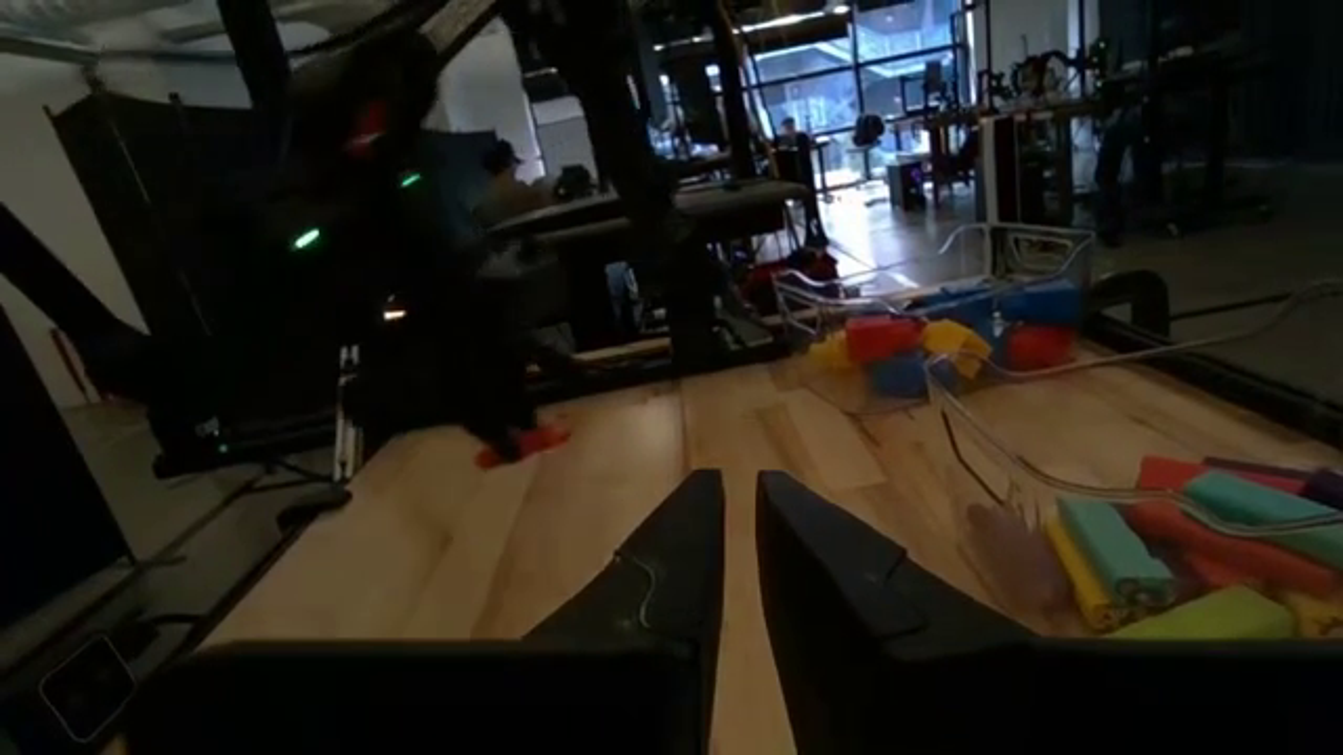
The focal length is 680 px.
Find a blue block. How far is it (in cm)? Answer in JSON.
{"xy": [1046, 303], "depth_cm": 60.6}
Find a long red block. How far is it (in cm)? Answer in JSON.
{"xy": [1155, 516], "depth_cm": 32.9}
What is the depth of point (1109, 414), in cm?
49.8
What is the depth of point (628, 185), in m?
0.65
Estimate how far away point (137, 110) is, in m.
2.23
